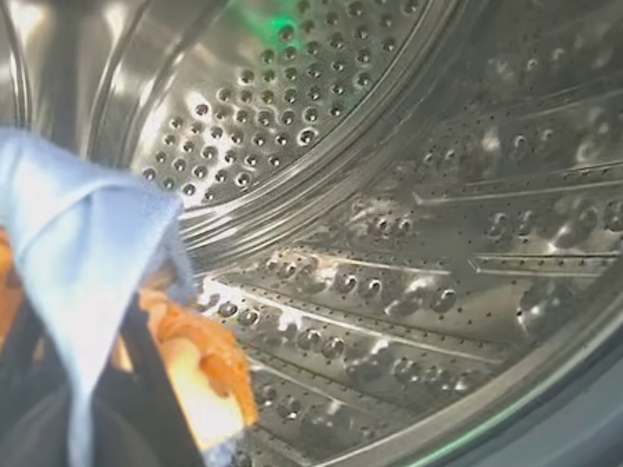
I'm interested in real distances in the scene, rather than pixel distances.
Q: Give me the direct distance from point column 229, row 72 to point column 250, row 75.
A: Going straight from point column 229, row 72 to point column 250, row 75 covers 0.5 inches.
Q: How far from the camera would you say point column 209, row 196 is?
A: The distance from the camera to point column 209, row 196 is 17.6 inches.
Q: What's the z-distance of point column 380, row 118 from the camera?
A: Relative to the camera, point column 380, row 118 sits at a depth of 17.1 inches.
Q: what depth is point column 229, row 72 at
A: From the lens, point column 229, row 72 is about 15.4 inches away.
Q: i need the depth for point column 325, row 267
A: Point column 325, row 267 is at a depth of 16.4 inches.
Q: If you stretched a string from point column 321, row 194 straight to point column 380, row 118, how long would it be?
A: The real-world distance between point column 321, row 194 and point column 380, row 118 is approximately 2.3 inches.
